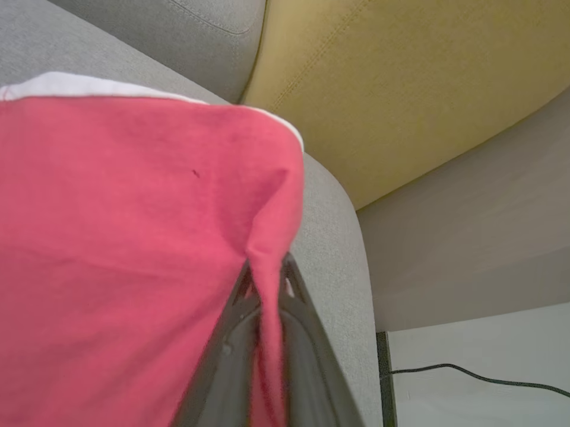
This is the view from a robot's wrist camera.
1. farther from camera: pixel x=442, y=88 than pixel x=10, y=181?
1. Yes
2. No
1. Yes
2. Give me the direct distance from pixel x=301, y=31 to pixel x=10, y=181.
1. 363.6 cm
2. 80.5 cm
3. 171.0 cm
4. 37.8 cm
4. 37.8 cm
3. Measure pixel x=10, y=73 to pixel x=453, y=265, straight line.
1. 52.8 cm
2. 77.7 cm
1. 52.8 cm
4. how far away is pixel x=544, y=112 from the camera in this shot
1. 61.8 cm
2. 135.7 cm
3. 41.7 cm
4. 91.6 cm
3. 41.7 cm
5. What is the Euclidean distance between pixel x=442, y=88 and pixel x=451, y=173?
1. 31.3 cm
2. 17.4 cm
2. 17.4 cm
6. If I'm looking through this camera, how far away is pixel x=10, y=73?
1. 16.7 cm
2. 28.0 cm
1. 16.7 cm
